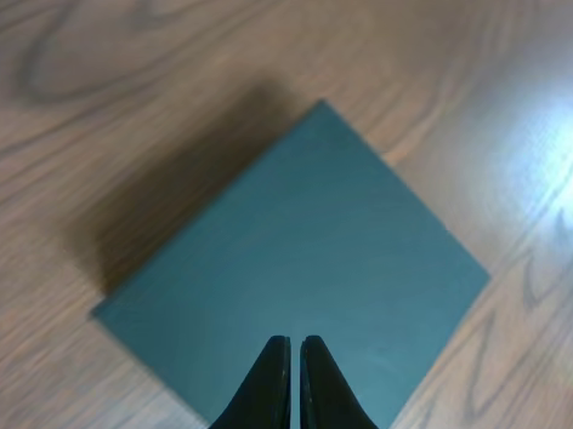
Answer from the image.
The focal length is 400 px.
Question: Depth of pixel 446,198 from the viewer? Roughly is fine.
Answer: 40 cm.

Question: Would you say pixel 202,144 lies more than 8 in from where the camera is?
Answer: Yes

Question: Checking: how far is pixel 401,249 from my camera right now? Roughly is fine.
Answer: It's roughly 28 cm from the lens.

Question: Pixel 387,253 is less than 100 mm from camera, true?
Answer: No

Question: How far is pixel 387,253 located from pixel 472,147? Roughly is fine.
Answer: They're about 22 cm apart.

